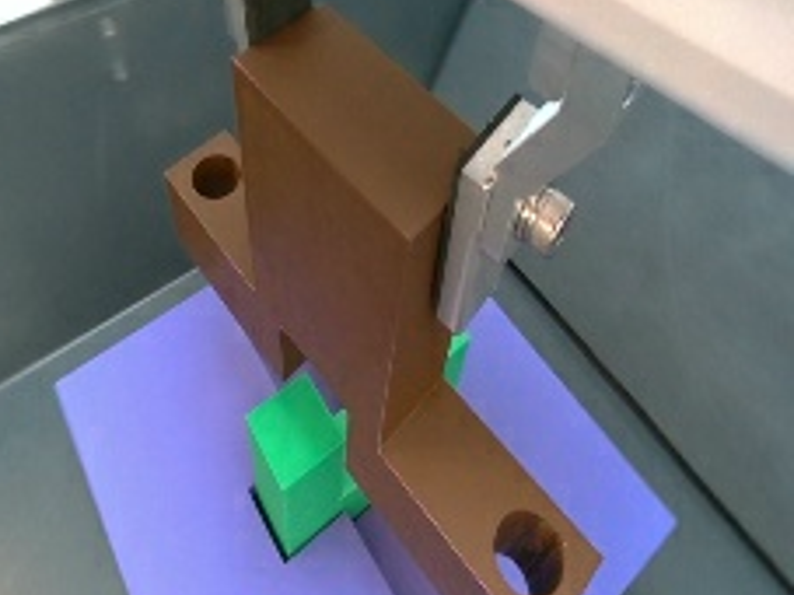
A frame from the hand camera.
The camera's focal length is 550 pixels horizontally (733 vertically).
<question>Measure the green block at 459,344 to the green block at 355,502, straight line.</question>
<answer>3.1in</answer>
